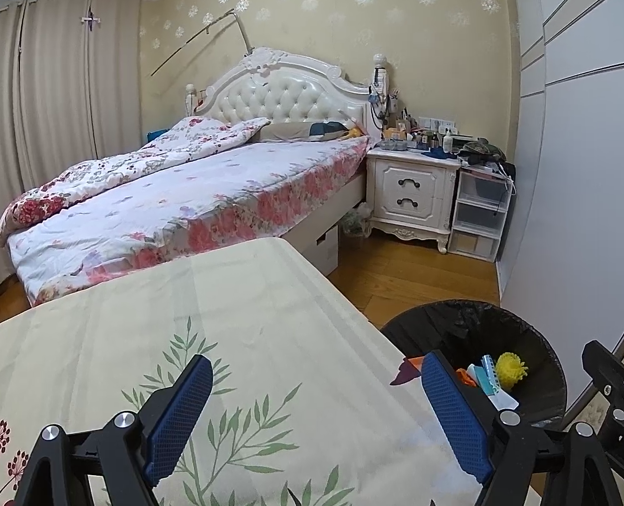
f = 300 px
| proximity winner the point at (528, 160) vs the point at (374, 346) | The point at (374, 346). |
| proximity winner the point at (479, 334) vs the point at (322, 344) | The point at (322, 344). |
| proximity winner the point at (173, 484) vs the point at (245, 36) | The point at (173, 484). |
